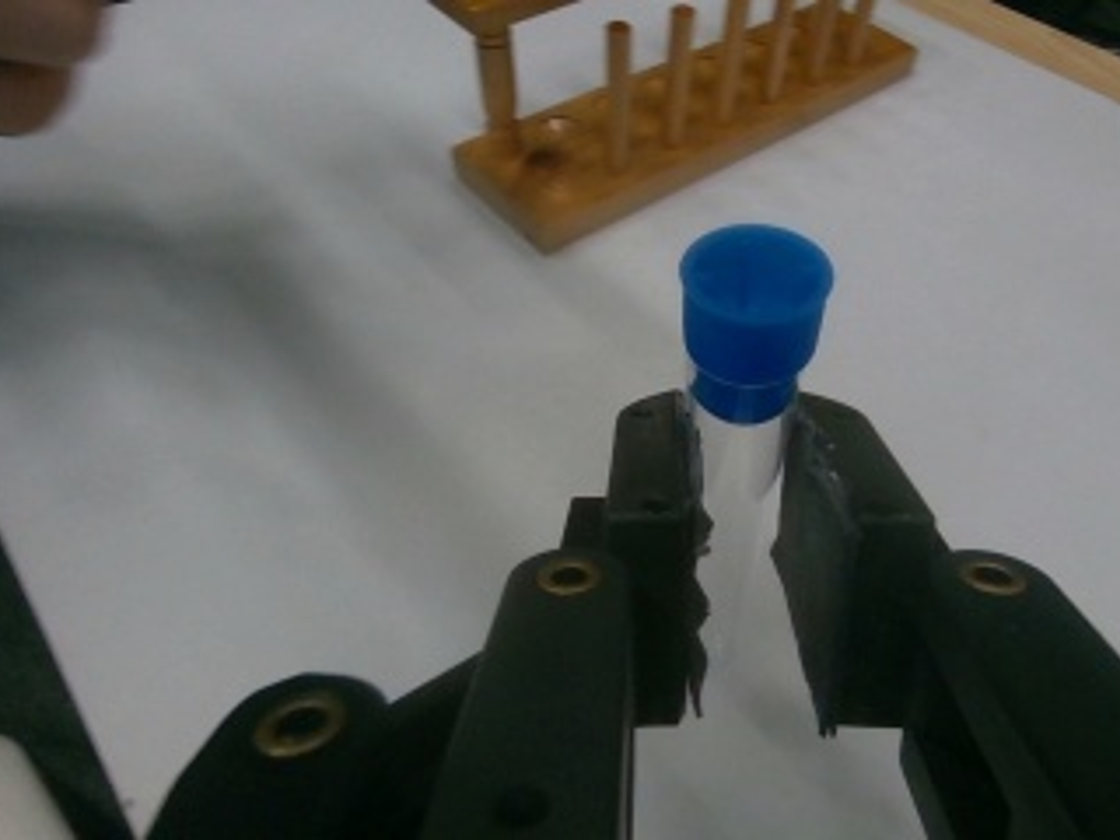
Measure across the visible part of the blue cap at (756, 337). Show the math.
True size ~ 2.1 cm
Edges: (756, 225), (756, 421)
Size in the image = 421 - 225 = 196 px
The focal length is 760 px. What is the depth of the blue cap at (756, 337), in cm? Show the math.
Depth = focal length * true size / size in the image = 760 * 2.1 / 196 = 8.1 cm
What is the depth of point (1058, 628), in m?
0.06
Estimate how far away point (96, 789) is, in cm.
18.2
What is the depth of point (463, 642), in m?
0.21
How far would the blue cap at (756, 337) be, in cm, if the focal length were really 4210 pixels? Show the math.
Depth = focal length * true size / size in the image = 4210 * 2.1 / 196 = 45.1 cm
